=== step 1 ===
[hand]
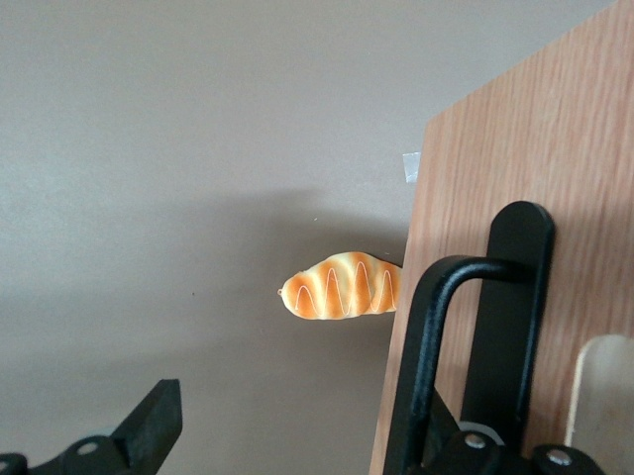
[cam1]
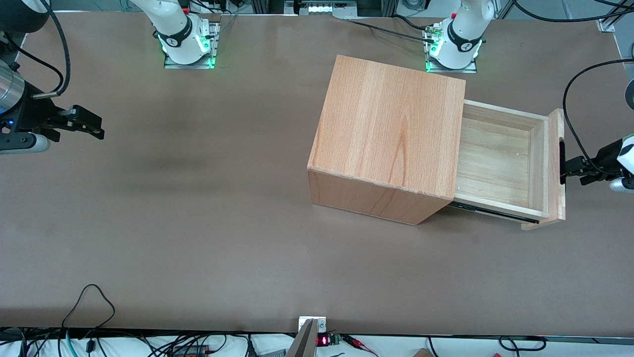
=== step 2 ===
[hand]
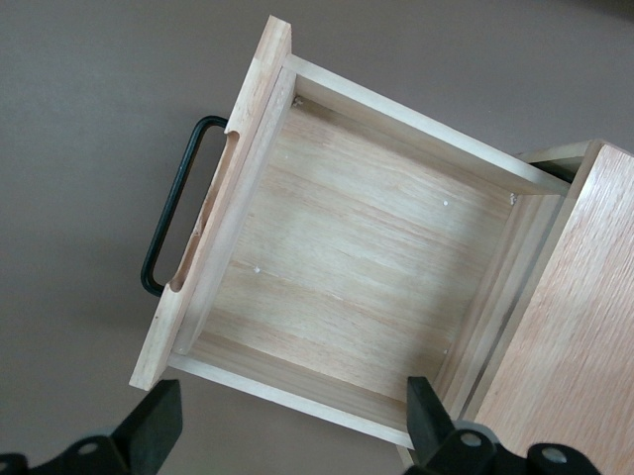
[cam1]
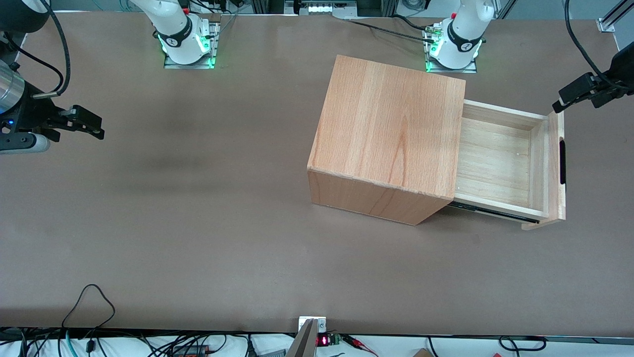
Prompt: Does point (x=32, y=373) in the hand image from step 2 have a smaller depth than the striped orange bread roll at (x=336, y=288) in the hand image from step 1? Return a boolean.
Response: False

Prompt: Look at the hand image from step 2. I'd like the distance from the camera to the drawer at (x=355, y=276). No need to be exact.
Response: Approx. 401 mm.

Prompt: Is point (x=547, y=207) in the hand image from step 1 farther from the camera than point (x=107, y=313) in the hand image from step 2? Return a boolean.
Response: False

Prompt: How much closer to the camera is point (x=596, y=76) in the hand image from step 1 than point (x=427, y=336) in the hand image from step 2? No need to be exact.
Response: 283 mm.

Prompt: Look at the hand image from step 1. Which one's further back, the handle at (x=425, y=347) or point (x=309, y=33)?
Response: Point (x=309, y=33).

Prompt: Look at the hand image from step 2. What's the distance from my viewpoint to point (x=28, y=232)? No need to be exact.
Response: Approx. 575 mm.

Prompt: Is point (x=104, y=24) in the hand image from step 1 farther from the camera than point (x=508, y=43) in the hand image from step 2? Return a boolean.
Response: False

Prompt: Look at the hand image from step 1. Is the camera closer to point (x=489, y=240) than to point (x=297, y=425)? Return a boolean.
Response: True

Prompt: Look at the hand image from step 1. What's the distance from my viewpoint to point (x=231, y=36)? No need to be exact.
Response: Approx. 359 mm.

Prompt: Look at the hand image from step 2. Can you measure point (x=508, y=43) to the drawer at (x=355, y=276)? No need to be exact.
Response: Approx. 471 mm.

